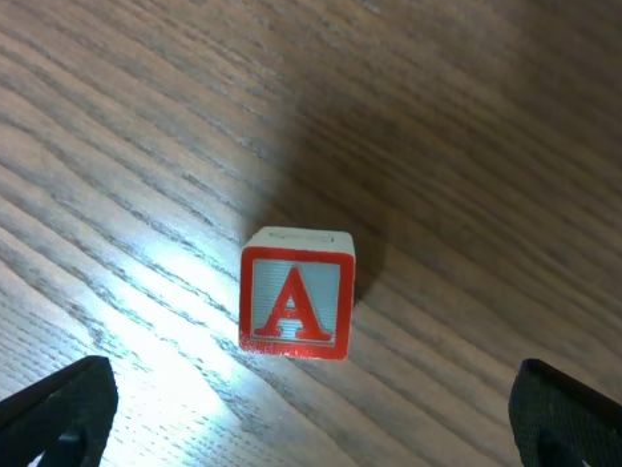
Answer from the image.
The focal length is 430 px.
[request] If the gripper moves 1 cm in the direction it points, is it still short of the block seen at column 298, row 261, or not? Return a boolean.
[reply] True
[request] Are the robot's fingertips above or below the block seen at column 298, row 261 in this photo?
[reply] Below
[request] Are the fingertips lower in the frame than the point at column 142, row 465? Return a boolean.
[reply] False
